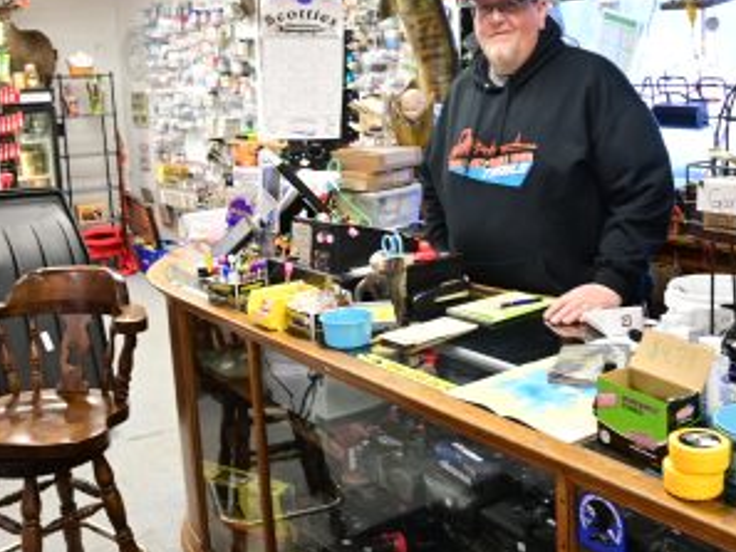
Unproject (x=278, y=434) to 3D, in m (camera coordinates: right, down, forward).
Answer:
(-0.23, 0.41, 2.33)

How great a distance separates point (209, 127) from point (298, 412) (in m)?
5.90

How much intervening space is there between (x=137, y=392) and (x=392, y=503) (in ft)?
9.60

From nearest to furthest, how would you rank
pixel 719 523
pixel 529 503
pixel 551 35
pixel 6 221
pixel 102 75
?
pixel 719 523, pixel 529 503, pixel 551 35, pixel 6 221, pixel 102 75

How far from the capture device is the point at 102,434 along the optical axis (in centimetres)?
263

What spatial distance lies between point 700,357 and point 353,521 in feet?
4.13

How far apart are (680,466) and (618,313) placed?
683 millimetres

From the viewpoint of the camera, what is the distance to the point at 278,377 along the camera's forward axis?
2.29 metres

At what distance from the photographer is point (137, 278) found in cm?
786

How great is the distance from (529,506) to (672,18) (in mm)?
2961

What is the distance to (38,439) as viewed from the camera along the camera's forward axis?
8.38 ft

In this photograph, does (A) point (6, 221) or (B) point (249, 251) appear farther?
(A) point (6, 221)

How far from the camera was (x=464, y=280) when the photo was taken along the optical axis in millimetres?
2243

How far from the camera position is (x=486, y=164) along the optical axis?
264cm

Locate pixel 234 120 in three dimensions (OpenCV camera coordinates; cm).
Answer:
(-114, -137, 744)

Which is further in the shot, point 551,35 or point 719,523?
point 551,35

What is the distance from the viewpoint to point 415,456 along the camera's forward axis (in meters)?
2.15

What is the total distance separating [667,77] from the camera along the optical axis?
4042 millimetres

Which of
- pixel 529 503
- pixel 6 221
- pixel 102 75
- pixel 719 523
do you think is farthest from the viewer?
pixel 102 75

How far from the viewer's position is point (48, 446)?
2513mm

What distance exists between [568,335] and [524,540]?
0.44 m

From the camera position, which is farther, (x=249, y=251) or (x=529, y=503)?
(x=249, y=251)

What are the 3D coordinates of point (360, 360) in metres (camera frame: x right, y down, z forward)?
(-0.01, 0.17, 1.87)
